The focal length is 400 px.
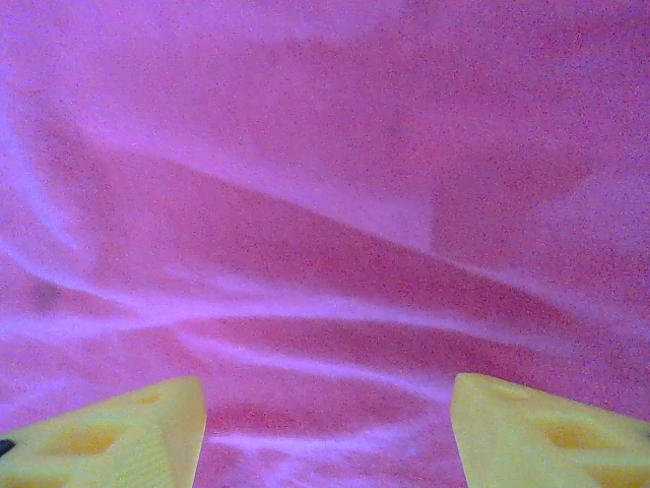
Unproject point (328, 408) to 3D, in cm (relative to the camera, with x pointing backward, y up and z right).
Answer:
(-13.0, -5.3, 0.3)

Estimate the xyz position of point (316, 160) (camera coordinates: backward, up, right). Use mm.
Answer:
(-101, 22, -1)

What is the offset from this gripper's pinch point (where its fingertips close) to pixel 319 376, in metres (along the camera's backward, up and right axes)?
(-0.033, -0.006, -0.002)

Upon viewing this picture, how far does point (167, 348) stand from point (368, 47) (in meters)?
0.120

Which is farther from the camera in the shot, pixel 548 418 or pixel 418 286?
pixel 418 286

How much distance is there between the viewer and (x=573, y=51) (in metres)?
0.075

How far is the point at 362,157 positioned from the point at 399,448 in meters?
0.092

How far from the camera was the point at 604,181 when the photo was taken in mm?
81

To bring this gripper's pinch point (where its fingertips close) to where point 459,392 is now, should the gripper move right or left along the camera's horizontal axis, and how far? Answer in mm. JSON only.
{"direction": "right", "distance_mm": 30}

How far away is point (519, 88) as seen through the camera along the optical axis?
8.0cm

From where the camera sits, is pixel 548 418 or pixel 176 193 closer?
pixel 548 418

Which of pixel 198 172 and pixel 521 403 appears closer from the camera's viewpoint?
pixel 521 403

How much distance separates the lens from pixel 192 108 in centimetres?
10.8

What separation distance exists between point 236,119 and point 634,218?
94mm

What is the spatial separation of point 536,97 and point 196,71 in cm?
8.1

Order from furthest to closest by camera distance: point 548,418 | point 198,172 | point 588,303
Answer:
point 198,172, point 588,303, point 548,418

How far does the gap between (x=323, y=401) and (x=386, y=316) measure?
0.040 metres

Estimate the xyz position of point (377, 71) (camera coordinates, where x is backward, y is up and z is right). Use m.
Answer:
(-0.088, 0.039, 0.013)

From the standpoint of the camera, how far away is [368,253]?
10.5 centimetres

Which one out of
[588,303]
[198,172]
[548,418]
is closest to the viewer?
[548,418]

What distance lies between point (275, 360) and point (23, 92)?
0.117 m

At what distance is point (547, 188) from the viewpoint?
0.085 m

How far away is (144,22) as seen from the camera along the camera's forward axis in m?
0.103

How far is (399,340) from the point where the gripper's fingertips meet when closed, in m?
0.029

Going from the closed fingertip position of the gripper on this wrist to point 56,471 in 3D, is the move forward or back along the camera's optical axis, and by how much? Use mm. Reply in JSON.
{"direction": "back", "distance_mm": 34}

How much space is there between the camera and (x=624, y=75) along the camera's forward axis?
74 millimetres

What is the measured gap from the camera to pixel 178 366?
14.7cm
